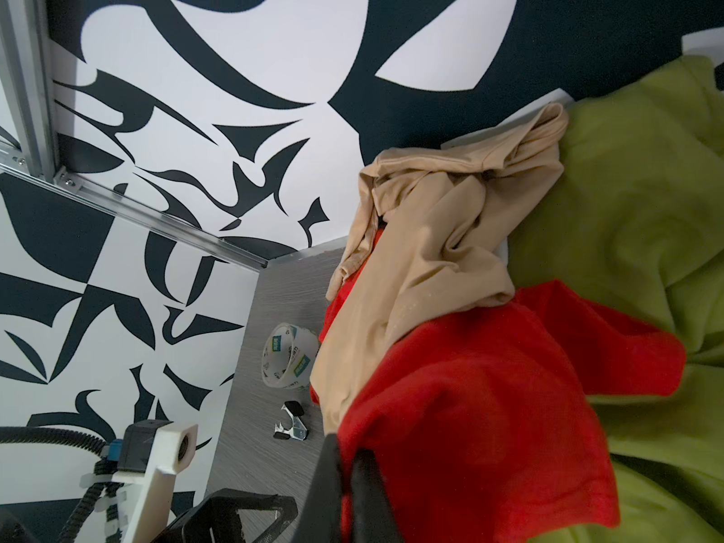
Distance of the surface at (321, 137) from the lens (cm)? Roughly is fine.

About 35 cm.

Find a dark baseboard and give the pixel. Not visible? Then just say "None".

None

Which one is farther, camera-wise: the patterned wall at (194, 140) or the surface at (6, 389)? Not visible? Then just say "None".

The surface at (6, 389).

